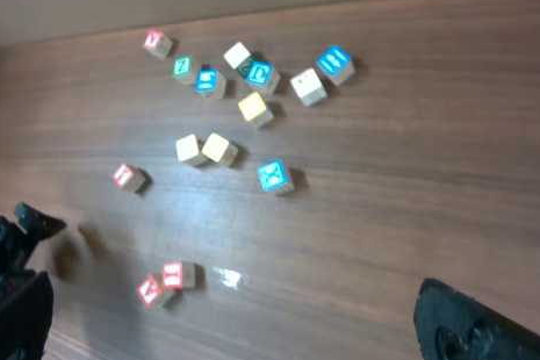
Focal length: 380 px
Query: Determine the axial distance between the fingertips and the small wooden cube @ (218,149).
Result: roughly 37.3 centimetres
Query: By how much, and which way, is the small wooden cube @ (218,149) off to the side of the gripper?
Result: left 2.3 centimetres
Query: quick check: the red-lettered wooden cube @ (180,271) left or right of the tool tip
Result: left
